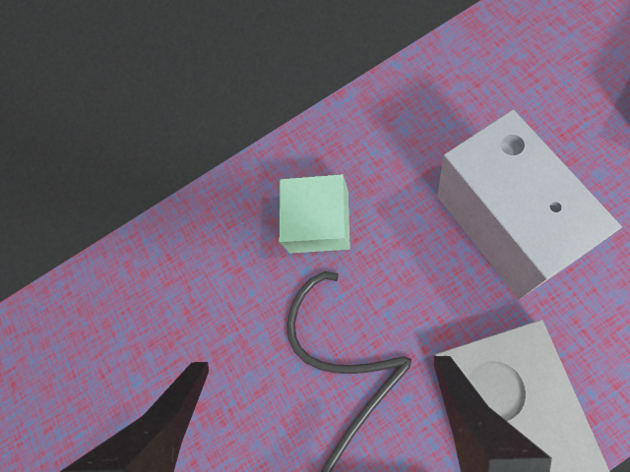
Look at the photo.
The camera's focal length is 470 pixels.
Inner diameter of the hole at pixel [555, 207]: 0.5cm
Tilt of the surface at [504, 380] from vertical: 90°
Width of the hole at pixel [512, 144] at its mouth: 1.2cm
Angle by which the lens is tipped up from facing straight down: 20°
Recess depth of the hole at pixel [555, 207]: 0.5cm
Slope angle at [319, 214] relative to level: 0°
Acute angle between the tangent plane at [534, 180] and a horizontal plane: 0°
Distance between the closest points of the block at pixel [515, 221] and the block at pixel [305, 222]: 5.5cm
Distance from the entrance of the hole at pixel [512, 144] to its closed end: 0.7cm
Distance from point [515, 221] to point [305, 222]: 11.4cm
